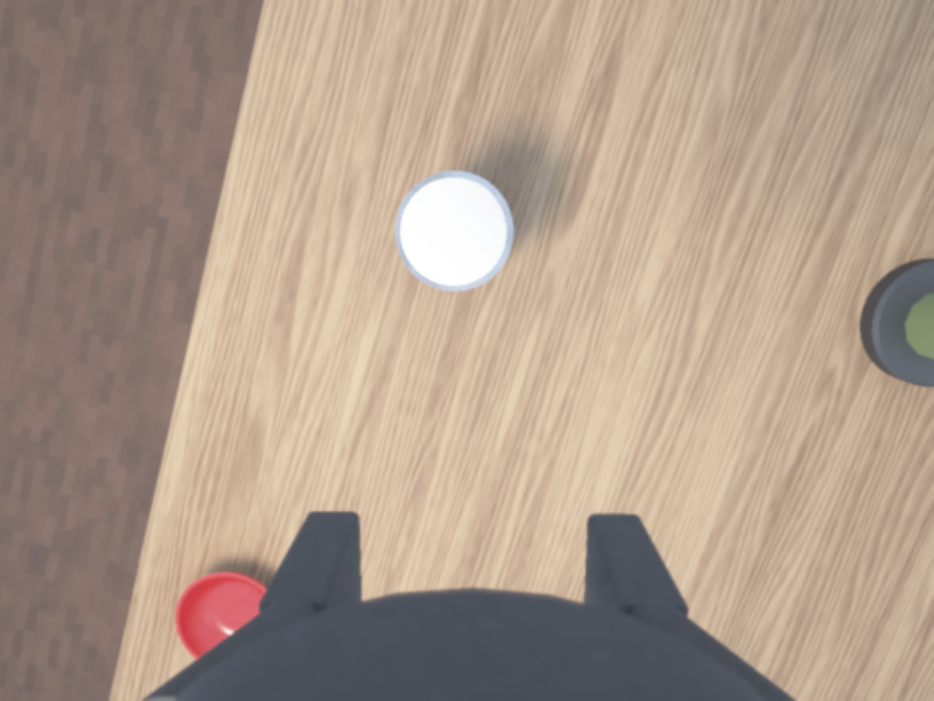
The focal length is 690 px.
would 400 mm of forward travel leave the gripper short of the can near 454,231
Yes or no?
no
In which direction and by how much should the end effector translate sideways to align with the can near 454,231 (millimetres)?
left: 11 mm
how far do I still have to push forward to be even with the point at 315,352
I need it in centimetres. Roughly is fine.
approx. 40 cm
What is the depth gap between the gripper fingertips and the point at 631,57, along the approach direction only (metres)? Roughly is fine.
approx. 0.40 m
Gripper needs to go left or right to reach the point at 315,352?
left
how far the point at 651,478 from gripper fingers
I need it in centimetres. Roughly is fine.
approx. 44 cm
